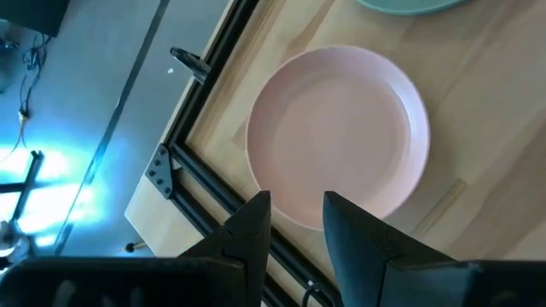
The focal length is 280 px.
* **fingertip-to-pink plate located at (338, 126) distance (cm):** 22
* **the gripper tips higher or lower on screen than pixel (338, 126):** lower
